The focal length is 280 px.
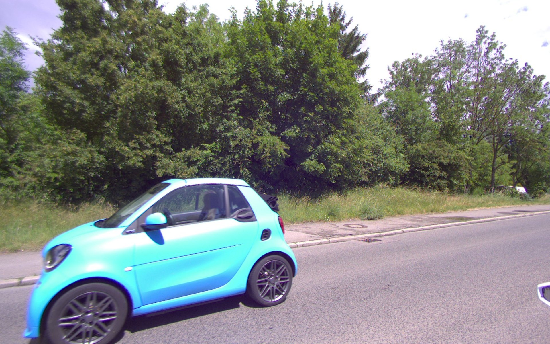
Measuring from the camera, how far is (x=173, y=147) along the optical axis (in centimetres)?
1181

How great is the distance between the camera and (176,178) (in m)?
12.2

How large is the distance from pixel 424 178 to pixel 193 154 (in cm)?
1664

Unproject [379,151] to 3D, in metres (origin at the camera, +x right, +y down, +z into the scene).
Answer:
(6.34, -1.36, 17.45)

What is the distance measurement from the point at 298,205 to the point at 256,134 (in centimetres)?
971

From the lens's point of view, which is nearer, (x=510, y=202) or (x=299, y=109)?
(x=299, y=109)

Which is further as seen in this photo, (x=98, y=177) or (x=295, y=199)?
(x=98, y=177)

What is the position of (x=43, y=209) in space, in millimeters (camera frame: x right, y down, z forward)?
(-7311, 1070, 8839)

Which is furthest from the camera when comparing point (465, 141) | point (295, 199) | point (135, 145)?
point (465, 141)

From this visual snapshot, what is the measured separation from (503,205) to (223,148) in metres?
16.2

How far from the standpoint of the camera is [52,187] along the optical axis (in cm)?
938

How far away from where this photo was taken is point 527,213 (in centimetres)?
1312

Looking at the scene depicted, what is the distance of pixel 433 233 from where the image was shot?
8174 mm

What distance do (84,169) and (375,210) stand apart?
10.6 metres

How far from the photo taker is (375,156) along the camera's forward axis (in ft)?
58.8

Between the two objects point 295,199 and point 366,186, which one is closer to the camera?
point 295,199

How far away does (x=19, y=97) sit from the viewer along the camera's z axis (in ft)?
30.3

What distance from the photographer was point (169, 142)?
38.8 feet

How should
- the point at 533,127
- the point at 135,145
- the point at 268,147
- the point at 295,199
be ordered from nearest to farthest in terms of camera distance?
the point at 295,199 < the point at 135,145 < the point at 268,147 < the point at 533,127

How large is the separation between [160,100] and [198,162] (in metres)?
2.85

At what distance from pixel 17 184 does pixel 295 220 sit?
34.2 ft

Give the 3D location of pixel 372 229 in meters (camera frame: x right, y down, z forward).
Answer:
(2.89, 1.62, 8.56)

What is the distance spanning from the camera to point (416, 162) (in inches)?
800
